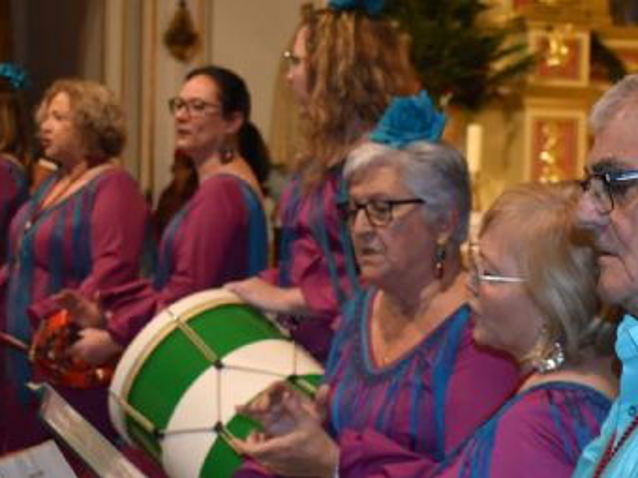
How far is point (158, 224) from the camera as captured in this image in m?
10.9

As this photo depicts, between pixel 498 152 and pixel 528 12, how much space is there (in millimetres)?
819

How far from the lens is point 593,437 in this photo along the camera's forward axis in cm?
237

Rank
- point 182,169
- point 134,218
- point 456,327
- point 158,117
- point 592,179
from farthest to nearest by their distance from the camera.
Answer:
point 158,117, point 182,169, point 134,218, point 456,327, point 592,179

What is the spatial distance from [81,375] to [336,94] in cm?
124

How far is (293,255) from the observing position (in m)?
4.19

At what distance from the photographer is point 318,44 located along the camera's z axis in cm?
427

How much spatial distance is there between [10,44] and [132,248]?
924 centimetres

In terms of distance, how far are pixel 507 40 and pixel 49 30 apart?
622cm

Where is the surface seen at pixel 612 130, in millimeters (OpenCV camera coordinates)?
(437, -162, 2279)

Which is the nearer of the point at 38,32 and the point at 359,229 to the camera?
the point at 359,229

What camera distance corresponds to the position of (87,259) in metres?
5.26

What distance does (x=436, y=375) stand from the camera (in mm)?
2955

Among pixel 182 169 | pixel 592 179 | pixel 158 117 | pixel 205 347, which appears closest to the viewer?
pixel 592 179

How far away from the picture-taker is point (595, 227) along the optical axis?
2.29 metres

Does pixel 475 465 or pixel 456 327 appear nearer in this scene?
pixel 475 465

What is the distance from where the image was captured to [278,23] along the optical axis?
13.4 metres

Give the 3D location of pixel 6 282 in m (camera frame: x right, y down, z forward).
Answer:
(-1.17, 0.16, 5.77)

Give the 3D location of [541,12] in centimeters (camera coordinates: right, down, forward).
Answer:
(127, -130, 876)

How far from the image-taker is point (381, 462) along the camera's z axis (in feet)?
9.29

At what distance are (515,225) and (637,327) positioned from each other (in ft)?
2.26

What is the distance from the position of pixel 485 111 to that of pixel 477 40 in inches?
24.7

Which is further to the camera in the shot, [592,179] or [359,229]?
[359,229]
